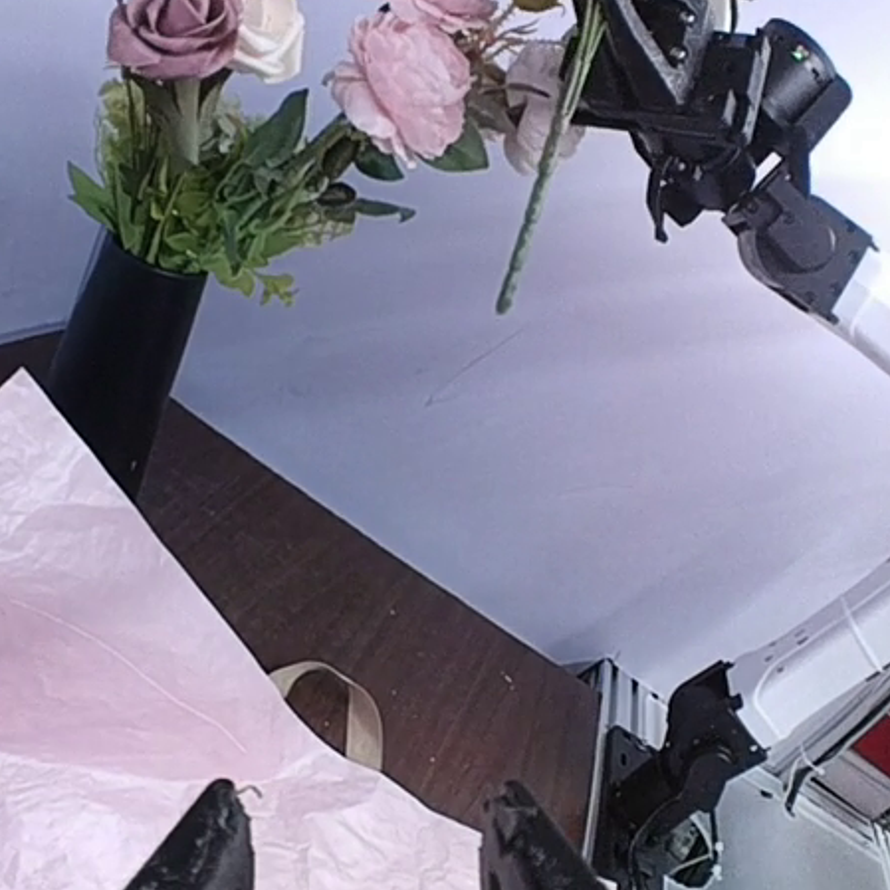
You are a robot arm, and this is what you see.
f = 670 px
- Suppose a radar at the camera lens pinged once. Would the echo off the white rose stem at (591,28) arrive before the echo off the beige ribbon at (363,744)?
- yes
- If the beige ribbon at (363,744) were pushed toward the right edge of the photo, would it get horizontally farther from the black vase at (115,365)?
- yes
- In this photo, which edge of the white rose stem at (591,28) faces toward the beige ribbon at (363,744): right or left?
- left
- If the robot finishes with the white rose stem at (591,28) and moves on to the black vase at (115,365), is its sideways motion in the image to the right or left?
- left
